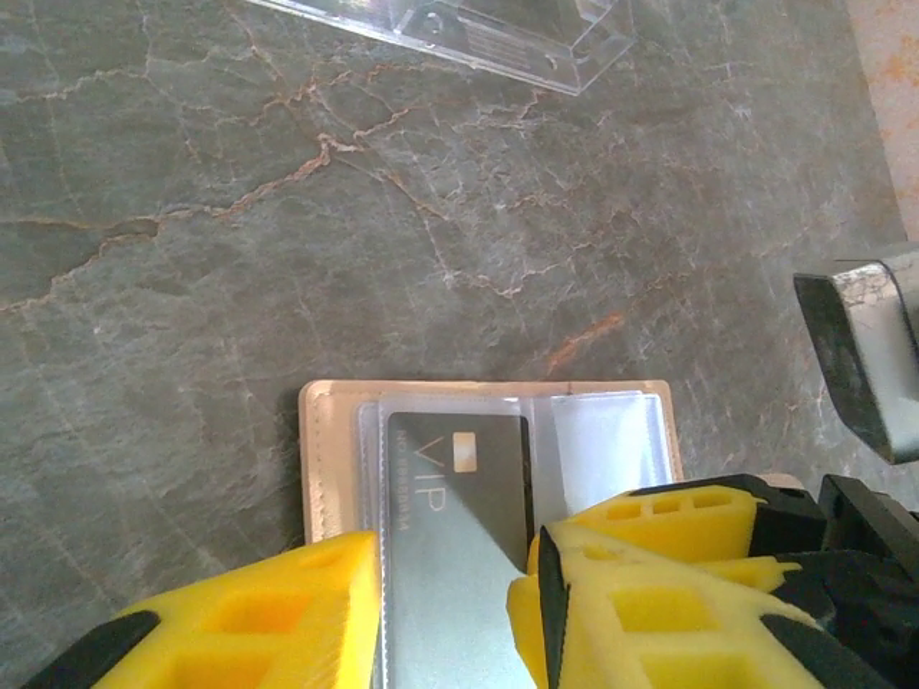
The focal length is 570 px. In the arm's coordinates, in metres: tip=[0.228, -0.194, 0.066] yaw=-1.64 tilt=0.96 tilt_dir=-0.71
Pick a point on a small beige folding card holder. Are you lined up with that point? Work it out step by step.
Small beige folding card holder: pixel (325, 460)
Going straight down, the gripper lands at: (312, 539)
Error right in the image: about 0.002 m
Error up in the image: about 0.018 m
Image right, in the arm's axes = (cos(yaw), sin(yaw)) = (cos(-1.64), sin(-1.64)) = (-0.069, -0.998)
Image up, in the arm's axes = (-sin(yaw), cos(yaw)) = (0.998, -0.069)
Move = error right * image right + error up * image up = 0.002 * (-0.069, -0.998) + 0.018 * (0.998, -0.069) = (0.018, -0.003) m
Target = tip + move = (0.228, -0.194) + (0.018, -0.003) = (0.246, -0.197) m
Length of the move = sqrt(0.018^2 + (-0.003)^2) = 0.018 m
Lined up (within 0.02 m)? 0.018 < 0.02, so yes
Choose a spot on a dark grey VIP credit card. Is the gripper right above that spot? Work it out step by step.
Dark grey VIP credit card: pixel (460, 481)
Going straight down, the gripper lands at: (312, 539)
Error right in the image: about 0.039 m
Error up in the image: about 0.014 m
Image right, in the arm's axes = (cos(yaw), sin(yaw)) = (cos(-1.64), sin(-1.64)) = (-0.069, -0.998)
Image up, in the arm's axes = (-sin(yaw), cos(yaw)) = (0.998, -0.069)
Move = error right * image right + error up * image up = 0.039 * (-0.069, -0.998) + 0.014 * (0.998, -0.069) = (0.011, -0.040) m
Target = tip + move = (0.228, -0.194) + (0.011, -0.040) = (0.239, -0.234) m
Length of the move = sqrt(0.011^2 + (-0.040)^2) = 0.041 m
Lined up (within 0.02 m)? 0.041 >= 0.02, so no
